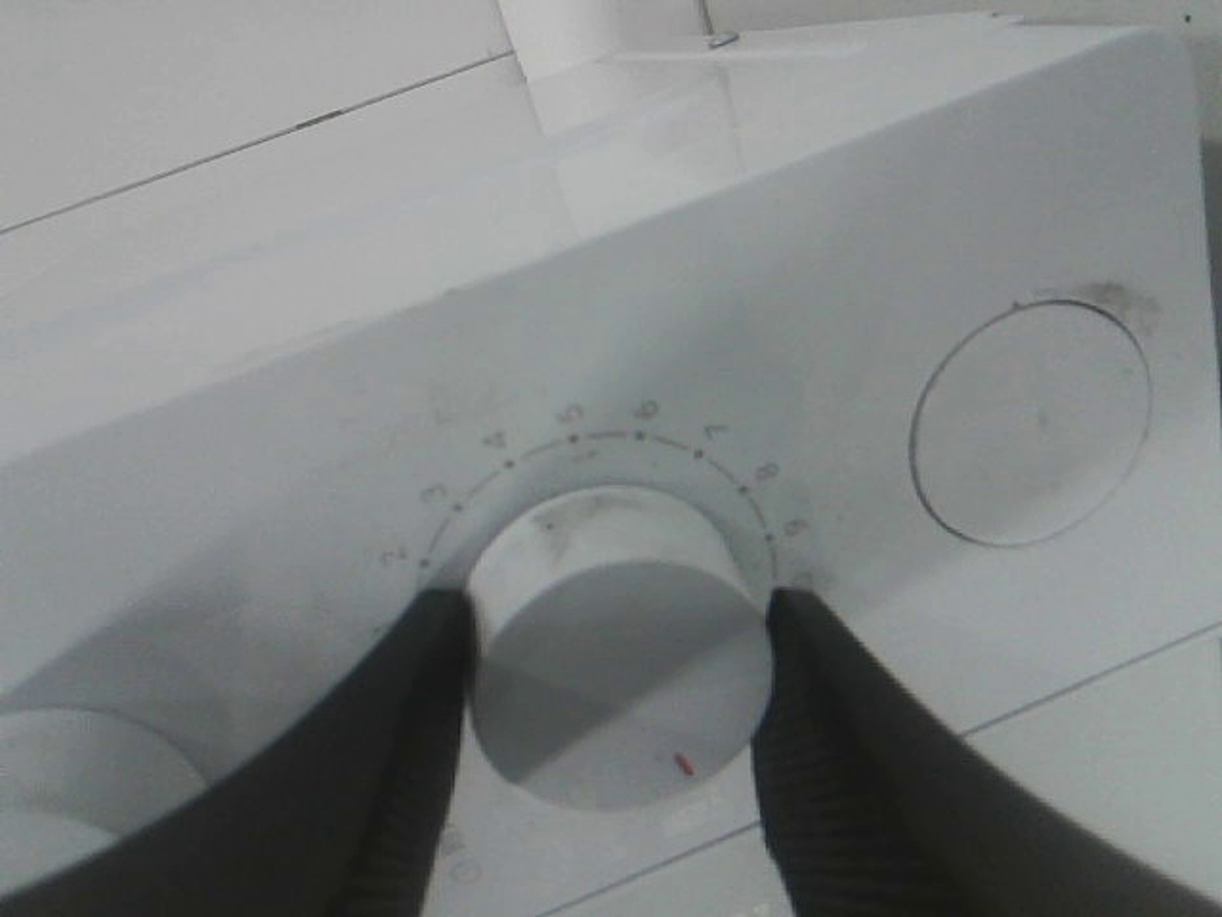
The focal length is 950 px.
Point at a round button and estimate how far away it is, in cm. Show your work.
Position in the image: (1032, 423)
Edge pixels: (936, 517), (1125, 328)
Apparent size = sqrt((1125 - 936)**2 + (517 - 328)**2) = 267 px
Actual size ~ 3.4 cm
Depth = focal length * actual size / apparent size = 950 * 3.4 / 267 = 12.1 cm
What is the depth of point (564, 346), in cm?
10.8
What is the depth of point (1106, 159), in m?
0.116
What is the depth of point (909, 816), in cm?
7.5
